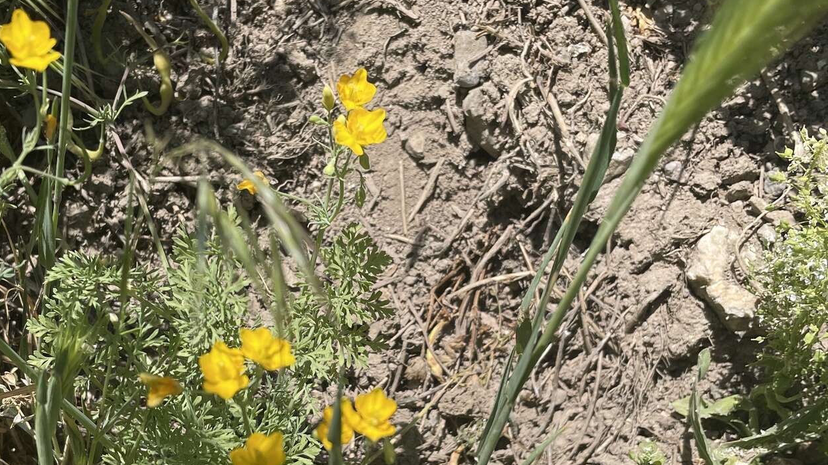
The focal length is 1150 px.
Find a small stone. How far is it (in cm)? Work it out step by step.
Pixel: (721, 279)
Edges: (704, 234), (741, 331)
Size in the image = sqrt((741 - 704)^2 + (331 - 234)^2) = 104 px
True size: about 4.1 cm
Depth = focal length * true size / size in the image = 1150 * 4.1 / 104 = 45.3 cm
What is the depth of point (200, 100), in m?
0.460
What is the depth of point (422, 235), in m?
0.460
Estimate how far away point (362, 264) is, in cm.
38.8
